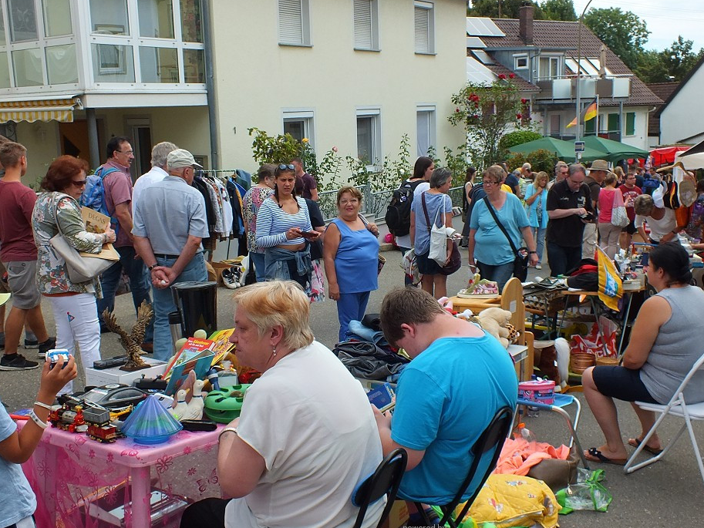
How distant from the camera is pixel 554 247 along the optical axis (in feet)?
28.1

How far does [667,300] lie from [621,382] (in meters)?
0.58

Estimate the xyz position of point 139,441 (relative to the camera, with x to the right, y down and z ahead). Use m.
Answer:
(-0.87, 0.73, 2.96)

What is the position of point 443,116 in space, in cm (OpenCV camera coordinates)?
(242, -391, 1885)

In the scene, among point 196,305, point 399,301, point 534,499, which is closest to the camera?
point 399,301

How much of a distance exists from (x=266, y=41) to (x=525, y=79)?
2567 centimetres

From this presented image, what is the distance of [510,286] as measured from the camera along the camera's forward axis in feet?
18.2

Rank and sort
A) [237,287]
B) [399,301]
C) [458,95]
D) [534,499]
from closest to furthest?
1. [399,301]
2. [534,499]
3. [237,287]
4. [458,95]

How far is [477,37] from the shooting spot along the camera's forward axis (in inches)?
1507

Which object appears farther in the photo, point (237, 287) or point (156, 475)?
point (237, 287)

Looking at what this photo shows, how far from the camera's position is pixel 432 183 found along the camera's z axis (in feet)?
24.2

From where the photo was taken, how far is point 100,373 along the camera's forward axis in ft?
12.4

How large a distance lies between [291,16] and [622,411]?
1121 cm

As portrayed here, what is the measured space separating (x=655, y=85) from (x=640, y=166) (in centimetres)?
3771

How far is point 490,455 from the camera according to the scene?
3168mm

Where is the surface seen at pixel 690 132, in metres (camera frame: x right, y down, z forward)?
(18.30, -7.09, 38.71)

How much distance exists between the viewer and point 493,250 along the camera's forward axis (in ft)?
23.6

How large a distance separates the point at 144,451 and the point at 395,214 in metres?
5.45

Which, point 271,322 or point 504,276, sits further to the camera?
point 504,276

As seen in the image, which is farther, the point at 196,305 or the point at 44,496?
the point at 196,305

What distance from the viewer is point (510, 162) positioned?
62.8 ft

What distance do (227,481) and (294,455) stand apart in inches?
9.5

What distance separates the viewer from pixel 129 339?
3.81 meters
